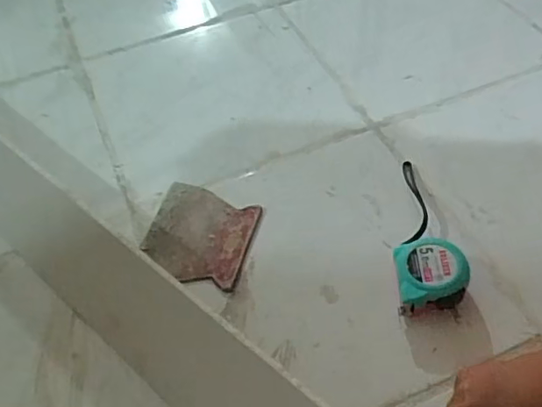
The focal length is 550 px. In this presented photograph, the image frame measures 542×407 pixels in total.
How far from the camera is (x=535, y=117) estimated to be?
0.67 metres

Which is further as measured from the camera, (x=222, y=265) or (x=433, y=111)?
(x=433, y=111)

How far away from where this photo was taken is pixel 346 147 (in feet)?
2.14

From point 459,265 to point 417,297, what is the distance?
0.166ft

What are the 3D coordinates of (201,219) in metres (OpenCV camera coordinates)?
(-0.075, 0.017, 0.597)

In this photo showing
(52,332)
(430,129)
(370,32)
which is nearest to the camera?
(52,332)

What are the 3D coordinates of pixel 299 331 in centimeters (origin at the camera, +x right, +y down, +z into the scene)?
(2.6, 11.7, 50.6)

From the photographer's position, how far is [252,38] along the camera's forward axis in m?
0.80

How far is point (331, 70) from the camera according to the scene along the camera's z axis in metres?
0.74

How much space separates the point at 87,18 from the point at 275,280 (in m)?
0.55

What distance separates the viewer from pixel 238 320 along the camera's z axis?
0.52 m

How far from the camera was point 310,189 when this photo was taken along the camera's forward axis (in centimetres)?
61.4

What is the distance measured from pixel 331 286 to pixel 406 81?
0.33 m

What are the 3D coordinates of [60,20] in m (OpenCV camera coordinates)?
(-0.325, -0.282, 0.855)

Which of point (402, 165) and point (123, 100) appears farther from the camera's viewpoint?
point (123, 100)

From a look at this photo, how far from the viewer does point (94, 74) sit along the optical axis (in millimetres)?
767

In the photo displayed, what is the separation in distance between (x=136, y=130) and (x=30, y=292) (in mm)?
235

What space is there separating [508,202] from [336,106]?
0.23 metres

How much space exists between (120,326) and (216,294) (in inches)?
3.70

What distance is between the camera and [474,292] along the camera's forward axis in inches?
20.64

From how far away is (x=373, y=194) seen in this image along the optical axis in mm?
603

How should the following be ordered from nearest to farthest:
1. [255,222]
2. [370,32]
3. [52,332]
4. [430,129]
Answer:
[52,332], [255,222], [430,129], [370,32]
